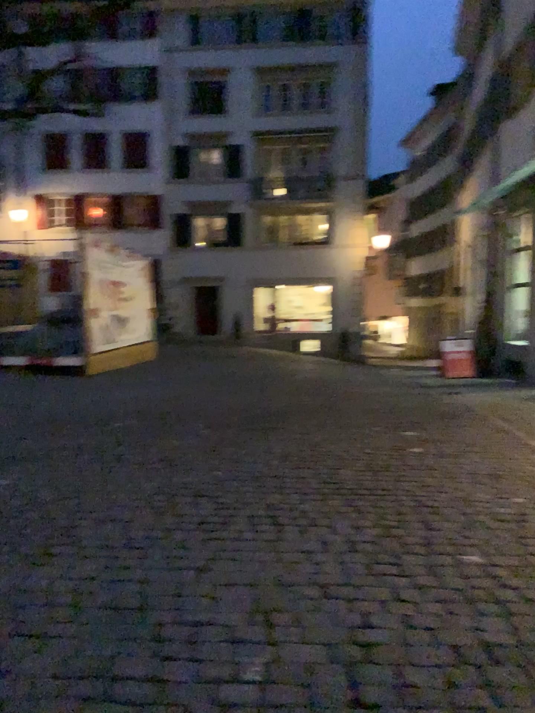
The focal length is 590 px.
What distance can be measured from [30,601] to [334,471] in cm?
271

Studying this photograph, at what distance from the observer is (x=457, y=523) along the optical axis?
362 centimetres

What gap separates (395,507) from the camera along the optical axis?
3.91 meters

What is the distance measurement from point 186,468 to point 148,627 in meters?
2.38

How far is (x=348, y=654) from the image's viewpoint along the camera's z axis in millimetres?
2238

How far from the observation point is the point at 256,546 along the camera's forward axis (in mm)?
3252

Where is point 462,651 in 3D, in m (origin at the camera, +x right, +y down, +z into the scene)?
(0.75, 1.16, 2.27)

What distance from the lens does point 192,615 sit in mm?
2506

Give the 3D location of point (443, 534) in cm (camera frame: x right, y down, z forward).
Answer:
(103, 108, 344)

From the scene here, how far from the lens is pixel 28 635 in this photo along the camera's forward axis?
91.8 inches

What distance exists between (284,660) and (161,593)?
2.39ft

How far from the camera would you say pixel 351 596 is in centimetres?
269

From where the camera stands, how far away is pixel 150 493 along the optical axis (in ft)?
13.5

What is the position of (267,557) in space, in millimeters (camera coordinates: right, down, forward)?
(6, 1095, 3105)

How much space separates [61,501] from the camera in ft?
12.7
